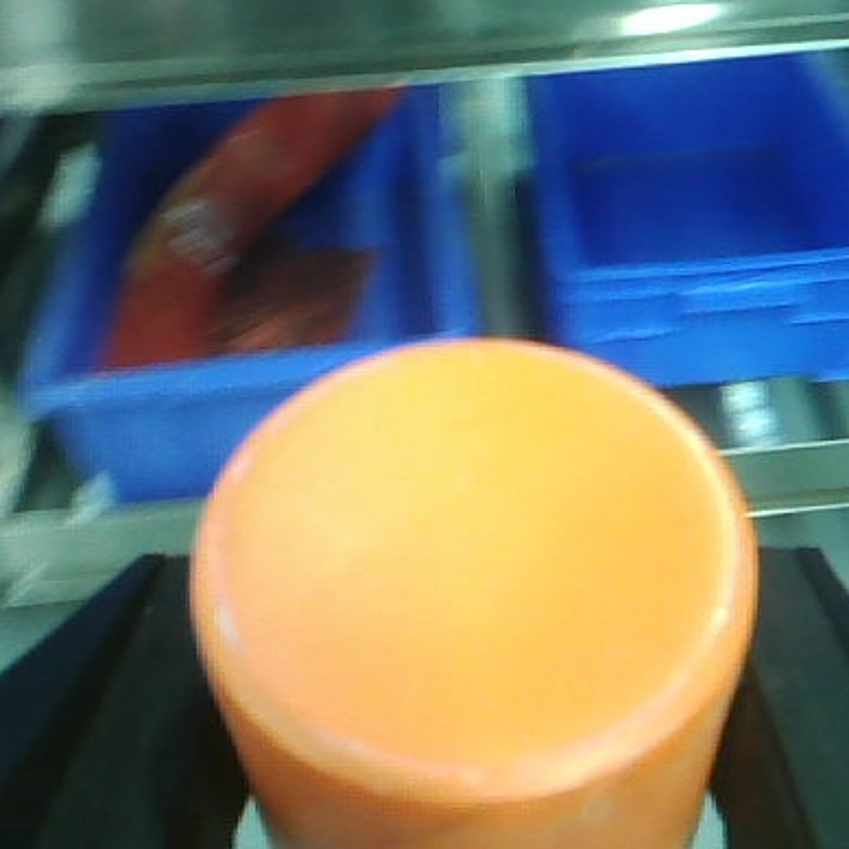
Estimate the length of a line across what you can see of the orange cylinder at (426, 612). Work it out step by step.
Physical size ~ 4.8 cm
Opposite edges: (193, 612), (756, 612)
Size in pixels = 756 - 193 = 563 px
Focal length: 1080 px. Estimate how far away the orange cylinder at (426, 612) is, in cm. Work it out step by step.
Distance from the camera = focal length * physical size / size in pixels = 1080 * 4.8 / 563 = 9.2 cm
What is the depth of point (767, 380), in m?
1.12
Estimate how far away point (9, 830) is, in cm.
7.5
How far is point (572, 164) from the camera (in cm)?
135.5
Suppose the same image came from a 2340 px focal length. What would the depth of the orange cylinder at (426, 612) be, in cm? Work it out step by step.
Distance from the camera = focal length * physical size / size in pixels = 2340 * 4.8 / 563 = 20.0 cm
